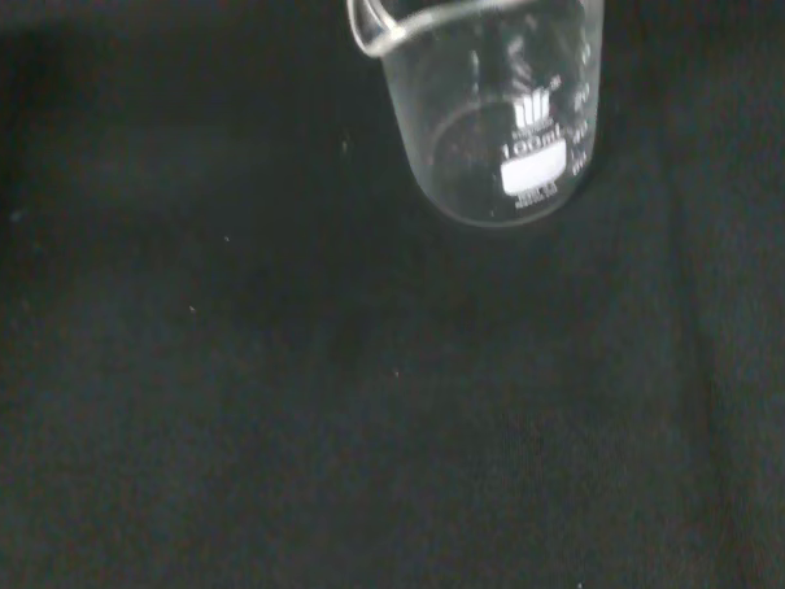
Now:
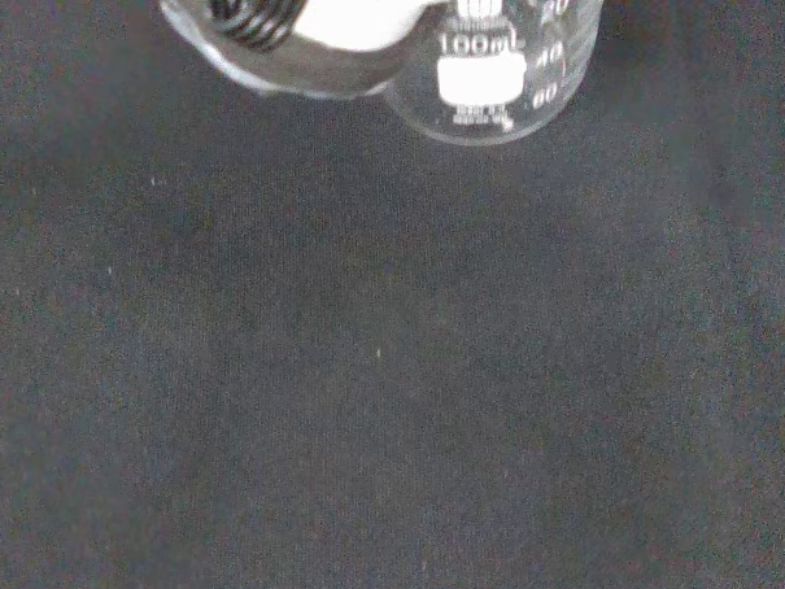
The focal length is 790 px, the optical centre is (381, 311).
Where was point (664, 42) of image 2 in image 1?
[644, 125]
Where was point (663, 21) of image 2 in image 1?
[644, 108]
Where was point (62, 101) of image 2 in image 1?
[160, 177]
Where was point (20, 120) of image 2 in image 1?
[127, 192]
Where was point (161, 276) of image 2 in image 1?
[230, 315]
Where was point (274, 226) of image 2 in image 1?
[319, 275]
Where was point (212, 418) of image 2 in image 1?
[265, 426]
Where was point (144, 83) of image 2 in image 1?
[223, 163]
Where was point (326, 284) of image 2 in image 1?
[358, 322]
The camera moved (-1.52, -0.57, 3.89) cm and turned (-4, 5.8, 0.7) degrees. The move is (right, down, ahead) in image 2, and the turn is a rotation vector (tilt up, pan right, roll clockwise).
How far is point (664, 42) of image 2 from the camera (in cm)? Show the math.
Match in image 1: (644, 125)
Lens distortion: small
Corrected for the turn = (644, 125) rotated by (4, -5.8, -0.7) degrees = (559, 69)
Shift in x = 559 - 664 = -105 px
Pixels from centre = 559 - 381 = 178 px
Depth = (focal length · move right - pixels from centre · move ahead) / shift = (790 · (-1.52) - 178 · 3.89) / (-105) = (-1200.8 - 692.42) / (-105) = -1893.22 / (-105) = 18.0 cm
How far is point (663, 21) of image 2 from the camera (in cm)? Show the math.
Match in image 1: (644, 108)
Lens distortion: small
Corrected for the turn = (644, 108) rotated by (4, -5.8, -0.7) degrees = (559, 52)
Shift in x = 559 - 663 = -104 px
Pixels from centre = 559 - 381 = 178 px
Depth = (focal length · move right - pixels from centre · move ahead) / shift = (790 · (-1.52) - 178 · 3.89) / (-104) = (-1200.8 - 692.42) / (-104) = -1893.22 / (-104) = 18.2 cm
